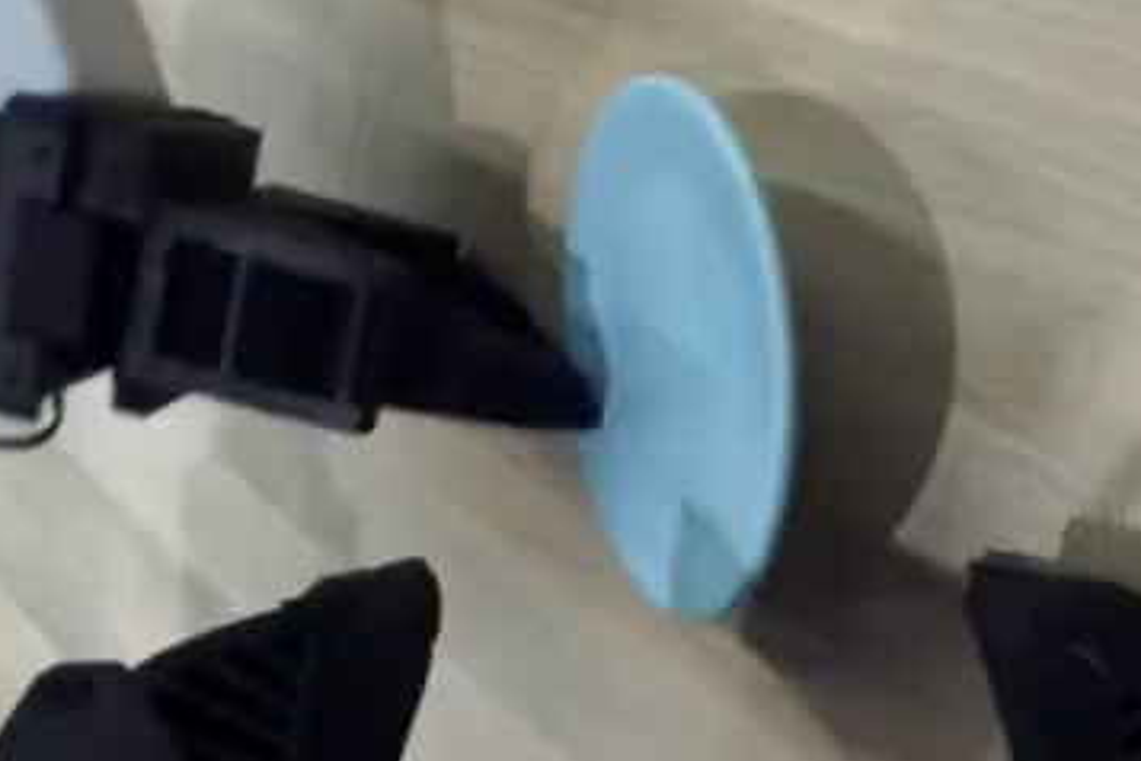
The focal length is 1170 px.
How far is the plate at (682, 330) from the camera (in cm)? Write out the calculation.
Actual size ≈ 11.1 cm
Edges: (661, 79), (703, 618)
Size in the image = √((703 - 661)² + (618 - 79)²) = 541 px
Depth = focal length · actual size / size in the image = 1170 · 11.1 / 541 = 24.0 cm
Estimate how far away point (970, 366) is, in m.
0.240
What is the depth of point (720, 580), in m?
0.243
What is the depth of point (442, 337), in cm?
26.0
